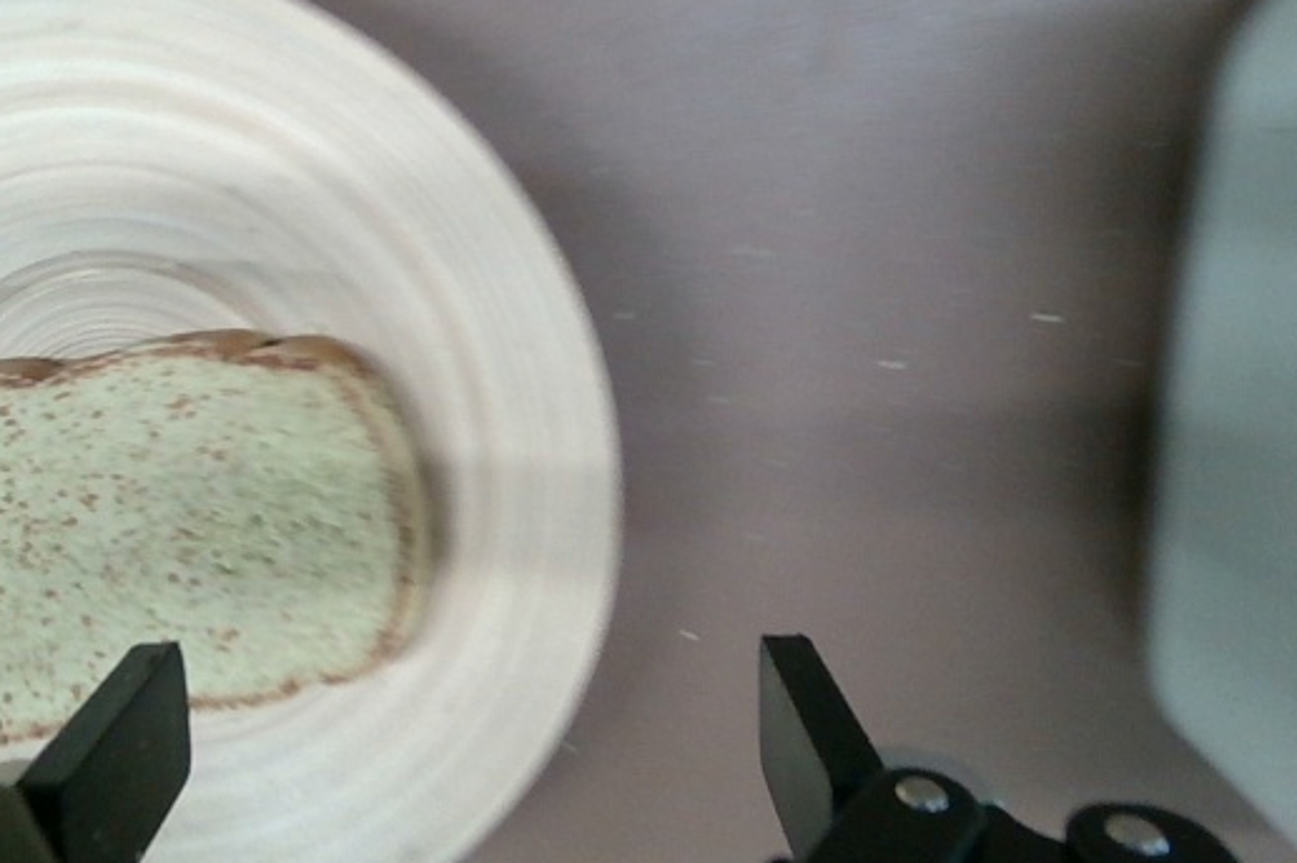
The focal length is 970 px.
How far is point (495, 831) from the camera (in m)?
0.33
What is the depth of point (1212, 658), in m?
0.26
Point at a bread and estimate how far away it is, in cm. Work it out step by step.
Position in the image: (211, 492)
Endpoints: (149, 345), (204, 705)
Apparent size = √((204 − 149)² + (705 − 345)²) = 364 px
Physical size ≈ 11.2 cm
Distance = focal length × physical size ÷ apparent size = 970 × 11.2 ÷ 364 = 29.8 cm
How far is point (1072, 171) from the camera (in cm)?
28.4
